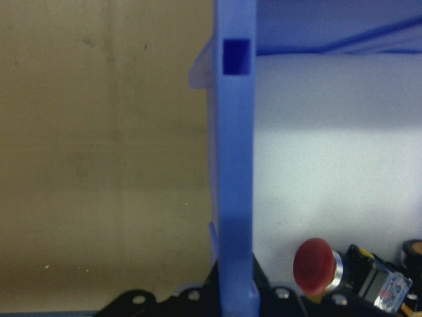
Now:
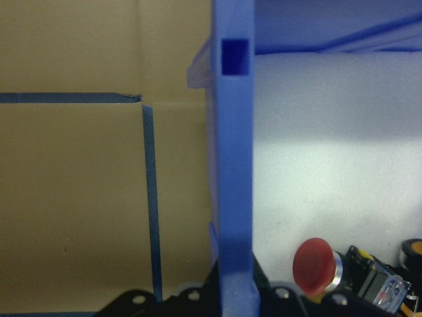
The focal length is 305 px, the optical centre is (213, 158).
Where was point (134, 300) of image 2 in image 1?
on the gripper
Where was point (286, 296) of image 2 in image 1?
on the gripper
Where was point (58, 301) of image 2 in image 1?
out of view
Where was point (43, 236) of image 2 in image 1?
out of view
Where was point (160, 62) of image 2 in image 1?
out of view
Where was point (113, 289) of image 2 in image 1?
out of view
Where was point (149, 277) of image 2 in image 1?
out of view
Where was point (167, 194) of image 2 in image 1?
out of view
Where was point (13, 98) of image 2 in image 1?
out of view
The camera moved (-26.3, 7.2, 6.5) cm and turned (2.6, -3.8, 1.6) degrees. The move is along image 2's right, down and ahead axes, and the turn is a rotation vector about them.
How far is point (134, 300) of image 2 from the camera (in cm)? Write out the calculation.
In image 1: it moves with the camera, so can't triangulate
Depth ≈ 10.6 cm
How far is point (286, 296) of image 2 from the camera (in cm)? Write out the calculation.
In image 1: it moves with the camera, so can't triangulate
Depth ≈ 11.0 cm
